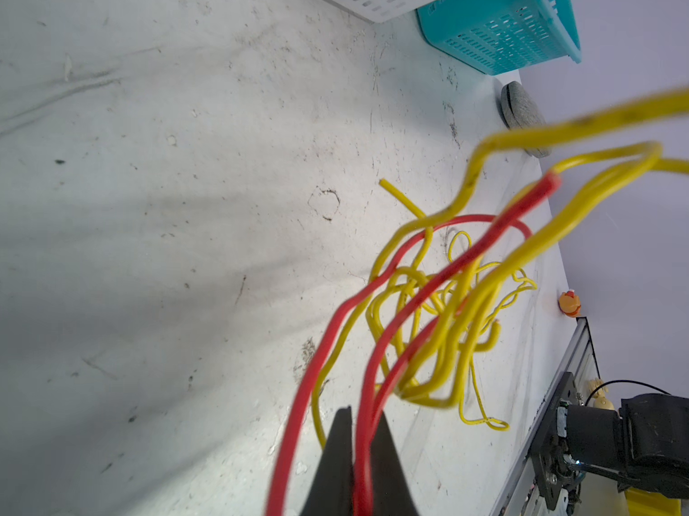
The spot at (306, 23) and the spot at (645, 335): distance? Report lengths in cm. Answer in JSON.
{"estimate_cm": 76.0}

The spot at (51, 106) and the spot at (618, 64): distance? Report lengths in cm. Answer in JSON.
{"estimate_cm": 76.3}

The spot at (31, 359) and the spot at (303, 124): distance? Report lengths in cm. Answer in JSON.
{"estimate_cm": 15.3}

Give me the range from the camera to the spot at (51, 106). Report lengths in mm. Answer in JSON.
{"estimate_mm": 111}

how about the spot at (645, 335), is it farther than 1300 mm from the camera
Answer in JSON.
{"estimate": false}

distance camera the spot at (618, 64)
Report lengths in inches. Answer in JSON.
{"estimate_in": 20.1}

